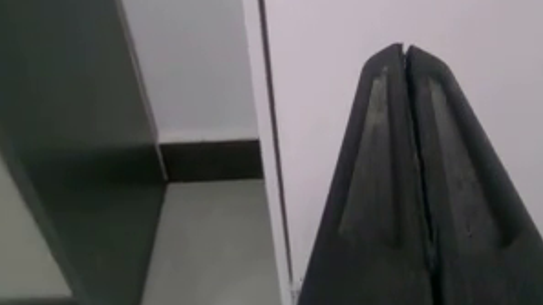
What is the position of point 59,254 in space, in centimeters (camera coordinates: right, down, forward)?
(-16.7, 8.0, 52.4)

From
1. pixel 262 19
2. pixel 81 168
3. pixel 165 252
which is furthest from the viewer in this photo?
pixel 165 252

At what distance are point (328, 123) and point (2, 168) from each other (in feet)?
0.74

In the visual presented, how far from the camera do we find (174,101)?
75.6 centimetres

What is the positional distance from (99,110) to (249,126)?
220 mm

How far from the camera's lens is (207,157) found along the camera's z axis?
2.645 ft

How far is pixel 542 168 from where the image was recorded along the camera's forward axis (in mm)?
424

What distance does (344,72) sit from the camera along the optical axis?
1.207 ft

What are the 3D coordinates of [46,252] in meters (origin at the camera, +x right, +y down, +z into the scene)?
(-0.175, 0.077, 0.517)

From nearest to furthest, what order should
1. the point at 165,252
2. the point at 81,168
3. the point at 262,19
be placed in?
1. the point at 262,19
2. the point at 81,168
3. the point at 165,252

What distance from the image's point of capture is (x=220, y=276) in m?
0.74

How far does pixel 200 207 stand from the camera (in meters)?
0.80

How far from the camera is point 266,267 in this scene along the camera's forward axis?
736mm

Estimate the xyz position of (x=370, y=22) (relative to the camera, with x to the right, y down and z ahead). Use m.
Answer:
(0.057, -0.075, 0.342)

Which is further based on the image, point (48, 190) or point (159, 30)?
point (159, 30)

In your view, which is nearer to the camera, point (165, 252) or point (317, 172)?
point (317, 172)

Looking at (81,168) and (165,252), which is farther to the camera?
(165,252)

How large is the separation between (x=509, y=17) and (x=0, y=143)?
1.108ft

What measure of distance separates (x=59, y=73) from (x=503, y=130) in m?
0.35

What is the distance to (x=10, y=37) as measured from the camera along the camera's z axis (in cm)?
43.5

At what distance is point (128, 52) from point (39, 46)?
0.21m

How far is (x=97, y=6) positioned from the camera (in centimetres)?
58.9

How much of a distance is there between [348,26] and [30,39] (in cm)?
24.9
